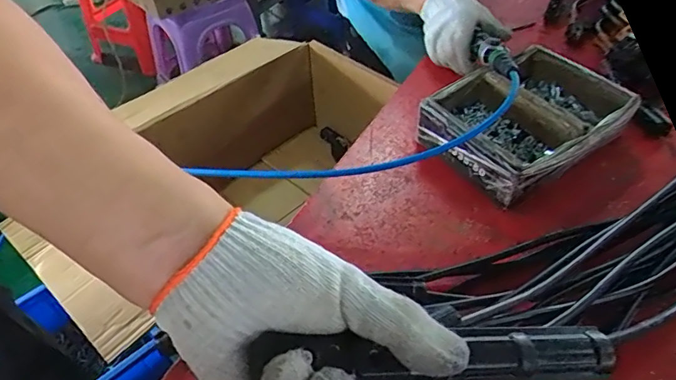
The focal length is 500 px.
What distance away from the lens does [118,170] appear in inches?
9.80

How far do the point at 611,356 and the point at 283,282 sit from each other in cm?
19.9

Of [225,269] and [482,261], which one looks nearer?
[225,269]

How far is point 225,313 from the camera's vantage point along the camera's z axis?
23.4 centimetres

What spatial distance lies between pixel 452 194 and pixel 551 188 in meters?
0.127

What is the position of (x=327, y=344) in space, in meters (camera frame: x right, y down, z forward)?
(-0.005, 0.074, 0.241)

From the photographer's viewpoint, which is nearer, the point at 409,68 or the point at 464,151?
the point at 464,151

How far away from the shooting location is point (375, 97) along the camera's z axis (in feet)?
3.290

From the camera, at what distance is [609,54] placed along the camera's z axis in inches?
33.67

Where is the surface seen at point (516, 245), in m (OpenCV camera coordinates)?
(0.196, 0.062, 0.552)

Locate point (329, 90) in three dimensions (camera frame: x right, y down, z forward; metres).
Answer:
(-0.019, -0.220, 1.102)

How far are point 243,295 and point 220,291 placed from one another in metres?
0.012

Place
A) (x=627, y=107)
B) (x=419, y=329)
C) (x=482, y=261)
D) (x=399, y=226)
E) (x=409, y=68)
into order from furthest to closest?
(x=409, y=68), (x=627, y=107), (x=399, y=226), (x=482, y=261), (x=419, y=329)

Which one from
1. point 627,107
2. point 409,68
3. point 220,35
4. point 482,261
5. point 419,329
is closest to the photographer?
point 419,329

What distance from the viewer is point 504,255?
554 millimetres

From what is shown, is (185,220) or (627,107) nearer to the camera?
(185,220)

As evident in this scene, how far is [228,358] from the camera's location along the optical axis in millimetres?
237

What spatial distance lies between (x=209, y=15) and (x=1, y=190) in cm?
168.1

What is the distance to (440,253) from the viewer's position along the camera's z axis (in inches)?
23.10

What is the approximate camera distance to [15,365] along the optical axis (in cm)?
46.0

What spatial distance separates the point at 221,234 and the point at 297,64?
91.7cm

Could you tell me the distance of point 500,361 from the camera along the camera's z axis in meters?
0.270

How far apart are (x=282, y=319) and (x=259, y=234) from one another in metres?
0.044
